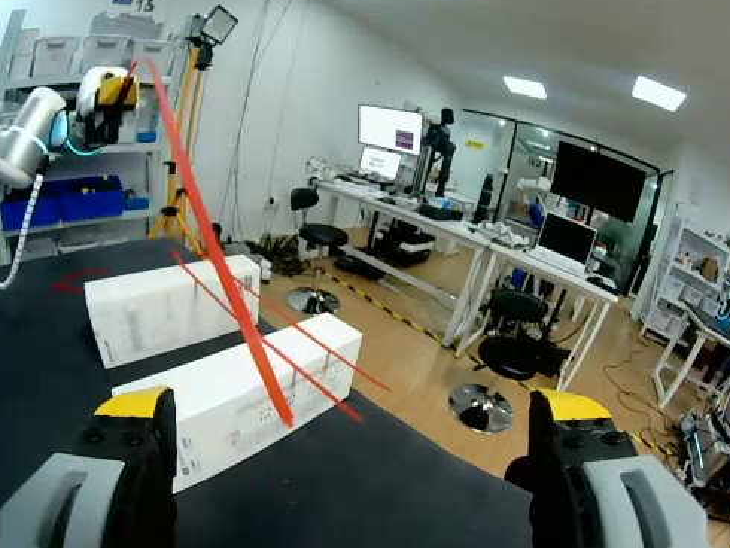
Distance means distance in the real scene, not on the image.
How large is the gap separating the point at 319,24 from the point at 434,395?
11.195 ft

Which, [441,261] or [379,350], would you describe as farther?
[441,261]

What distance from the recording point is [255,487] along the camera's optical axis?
0.835 ft

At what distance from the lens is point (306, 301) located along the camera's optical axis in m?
2.185

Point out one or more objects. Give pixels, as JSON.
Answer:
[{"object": "red tape", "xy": [219, 259]}]

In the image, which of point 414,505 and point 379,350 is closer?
point 414,505

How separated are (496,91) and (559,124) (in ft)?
4.410

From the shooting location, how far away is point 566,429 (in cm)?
7.1

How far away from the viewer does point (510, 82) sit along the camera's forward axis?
11.729 ft

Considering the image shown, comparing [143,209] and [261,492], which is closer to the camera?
[261,492]

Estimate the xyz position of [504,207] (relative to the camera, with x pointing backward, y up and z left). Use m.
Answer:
(-5.336, 1.199, -2.591)

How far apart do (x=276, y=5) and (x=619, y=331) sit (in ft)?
16.267

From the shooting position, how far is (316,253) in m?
2.944

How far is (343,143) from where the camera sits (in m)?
3.474

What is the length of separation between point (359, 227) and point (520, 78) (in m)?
3.142

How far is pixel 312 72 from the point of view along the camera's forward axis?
8.823ft

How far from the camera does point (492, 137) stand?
504.3 cm

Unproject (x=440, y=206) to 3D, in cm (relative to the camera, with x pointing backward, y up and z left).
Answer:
(-188.1, 41.6, -46.9)
